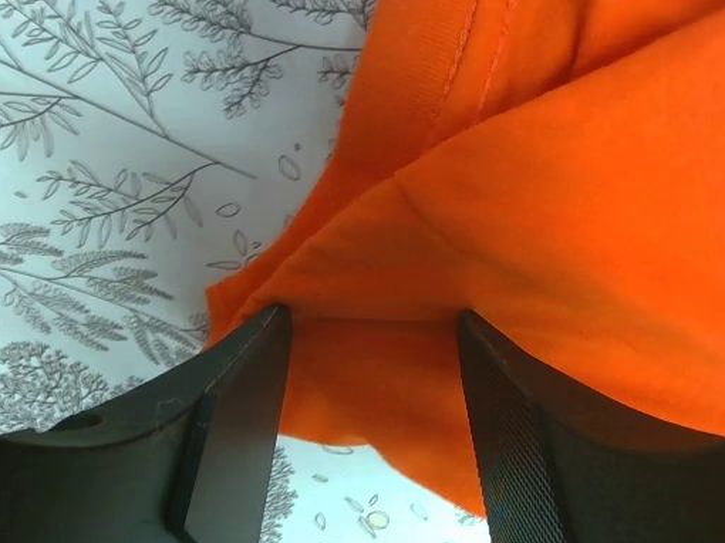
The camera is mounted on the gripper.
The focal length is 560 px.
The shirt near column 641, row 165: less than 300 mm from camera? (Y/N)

Y

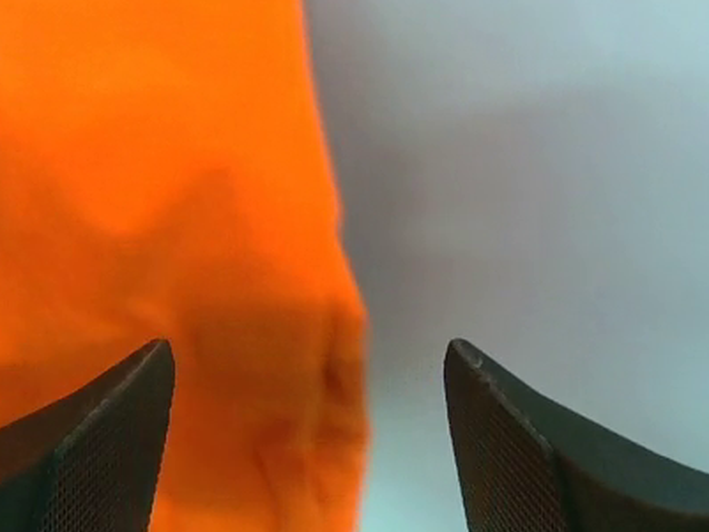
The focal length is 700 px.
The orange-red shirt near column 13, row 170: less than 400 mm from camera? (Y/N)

Y

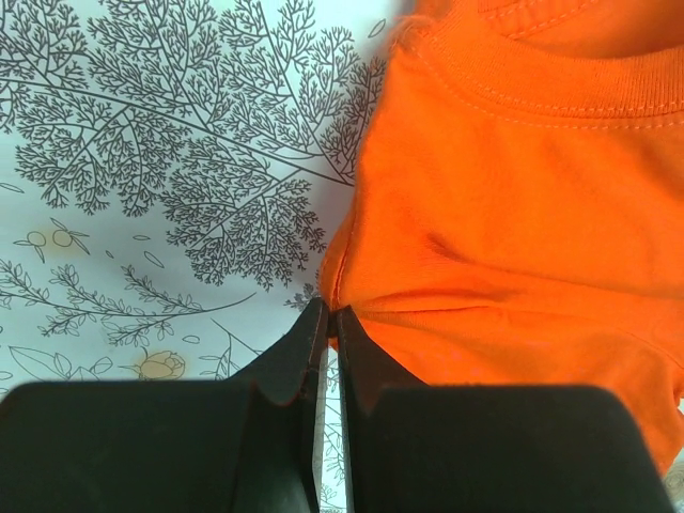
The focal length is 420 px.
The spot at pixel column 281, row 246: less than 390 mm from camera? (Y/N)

Y

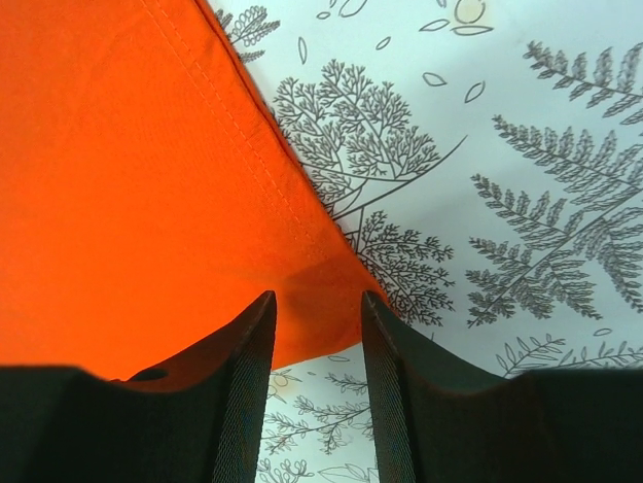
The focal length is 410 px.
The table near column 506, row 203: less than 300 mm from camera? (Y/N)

Y

